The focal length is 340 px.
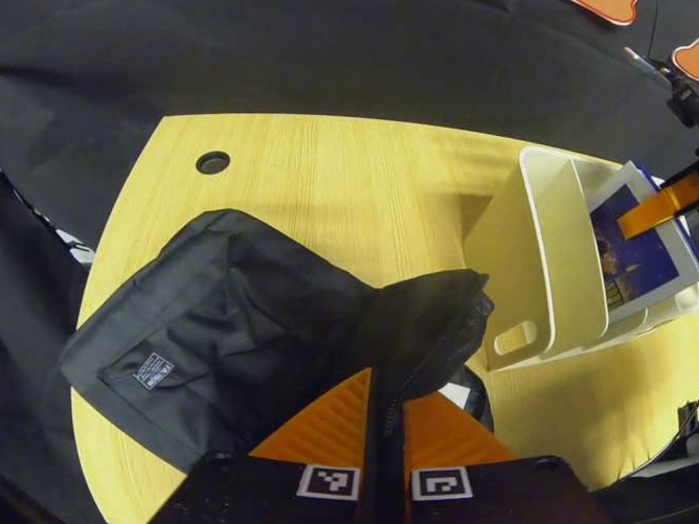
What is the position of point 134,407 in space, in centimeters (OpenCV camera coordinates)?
(-22.6, 17.2, 26.4)

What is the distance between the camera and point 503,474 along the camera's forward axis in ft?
0.202

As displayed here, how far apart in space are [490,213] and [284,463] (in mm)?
414

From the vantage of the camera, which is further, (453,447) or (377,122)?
(377,122)

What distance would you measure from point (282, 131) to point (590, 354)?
0.695 metres

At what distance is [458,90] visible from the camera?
0.502 meters

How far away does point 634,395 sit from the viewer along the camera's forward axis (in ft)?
1.226

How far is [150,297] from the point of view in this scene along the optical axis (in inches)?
12.42

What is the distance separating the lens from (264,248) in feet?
1.252

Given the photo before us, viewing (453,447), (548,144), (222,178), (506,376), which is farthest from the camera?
(548,144)

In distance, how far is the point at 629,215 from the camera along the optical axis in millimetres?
269

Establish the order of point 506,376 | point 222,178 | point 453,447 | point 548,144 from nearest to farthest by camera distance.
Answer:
point 453,447 → point 506,376 → point 222,178 → point 548,144

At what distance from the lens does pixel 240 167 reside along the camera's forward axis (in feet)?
1.697

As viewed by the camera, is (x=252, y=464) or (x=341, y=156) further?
(x=341, y=156)

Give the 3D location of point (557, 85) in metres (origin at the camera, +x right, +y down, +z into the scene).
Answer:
(0.377, -0.369, 0.447)

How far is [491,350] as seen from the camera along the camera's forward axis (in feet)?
1.279

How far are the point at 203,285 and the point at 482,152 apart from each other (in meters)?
0.575

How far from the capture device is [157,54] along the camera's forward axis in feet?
1.258

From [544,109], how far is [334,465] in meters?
0.721

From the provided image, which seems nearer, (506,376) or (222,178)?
(506,376)

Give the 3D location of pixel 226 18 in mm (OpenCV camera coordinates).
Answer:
(-192, -396, 339)

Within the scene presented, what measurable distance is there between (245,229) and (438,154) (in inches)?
15.66

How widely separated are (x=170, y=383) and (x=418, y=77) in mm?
609
